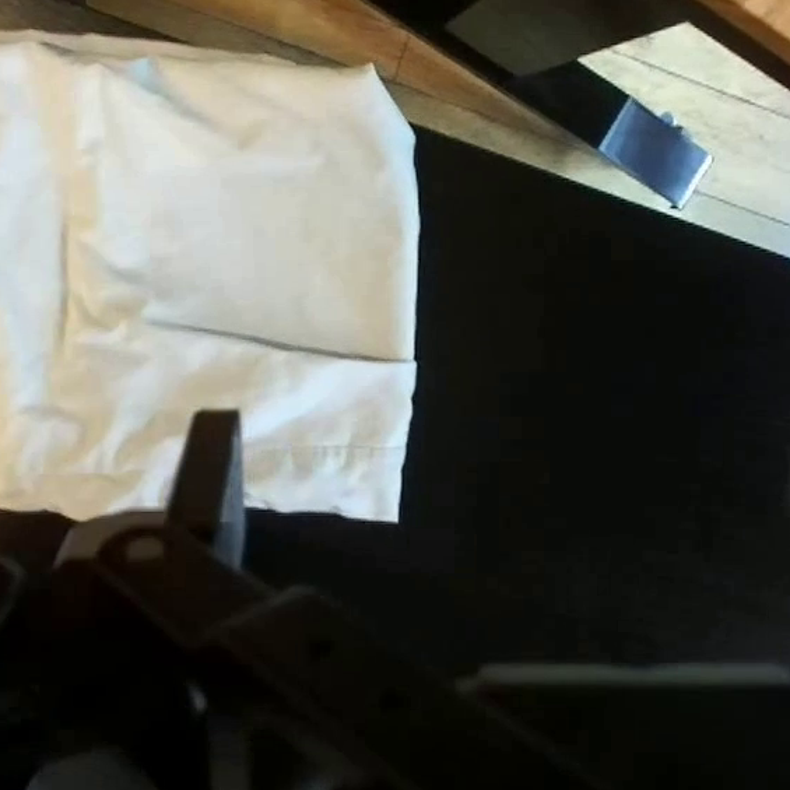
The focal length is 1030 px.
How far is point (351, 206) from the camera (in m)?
0.540
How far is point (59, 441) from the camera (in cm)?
52.9
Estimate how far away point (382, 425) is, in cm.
55.1
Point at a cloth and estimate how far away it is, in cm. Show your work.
Position in the image: (18, 243)
Endpoints: (19, 509), (22, 33)
Size in pixels = √((22 - 19)² + (509 - 33)²) = 476 px
Physical size ≈ 24.3 cm
Depth = focal length × physical size / size in pixels = 1030 × 24.3 / 476 = 52.6 cm
